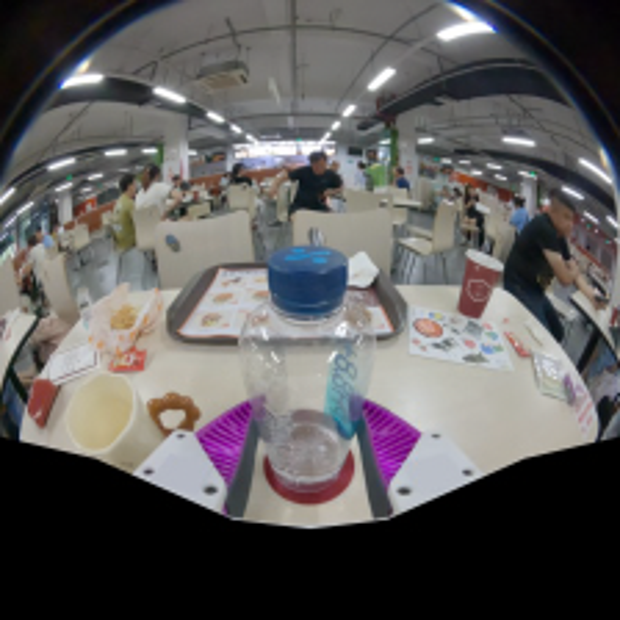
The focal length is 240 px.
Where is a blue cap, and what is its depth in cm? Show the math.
Pixel: (305, 275)
Endpoints: (269, 282), (347, 282)
Size in pixels = 347 − 269 = 78 px
Actual size ≈ 2.7 cm
Distance from the camera = focal length × actual size ÷ size in pixels = 240 × 2.7 ÷ 78 = 8.3 cm
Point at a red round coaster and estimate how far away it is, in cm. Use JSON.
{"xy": [308, 494], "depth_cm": 17.5}
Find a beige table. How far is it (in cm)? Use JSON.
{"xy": [458, 402], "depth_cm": 25.9}
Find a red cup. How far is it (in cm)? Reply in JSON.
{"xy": [480, 280], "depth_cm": 38.1}
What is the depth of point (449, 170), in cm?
579.5
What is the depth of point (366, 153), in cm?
628.0
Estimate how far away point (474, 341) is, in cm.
36.3
